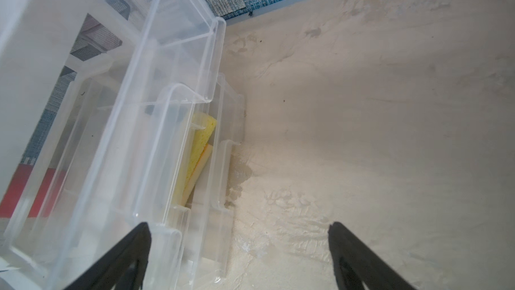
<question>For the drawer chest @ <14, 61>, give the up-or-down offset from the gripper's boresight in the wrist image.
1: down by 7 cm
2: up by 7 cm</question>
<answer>2</answer>
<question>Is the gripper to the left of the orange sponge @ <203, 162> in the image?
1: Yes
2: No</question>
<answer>2</answer>
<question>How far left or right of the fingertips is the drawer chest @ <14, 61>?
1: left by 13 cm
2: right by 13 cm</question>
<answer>1</answer>
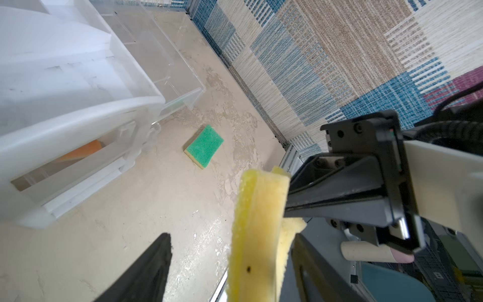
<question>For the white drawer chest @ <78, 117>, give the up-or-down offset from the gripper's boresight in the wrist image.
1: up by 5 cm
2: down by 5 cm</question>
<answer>1</answer>
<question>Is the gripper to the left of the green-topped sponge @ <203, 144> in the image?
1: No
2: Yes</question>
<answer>1</answer>
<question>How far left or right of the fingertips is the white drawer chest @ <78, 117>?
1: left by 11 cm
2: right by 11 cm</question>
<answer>1</answer>
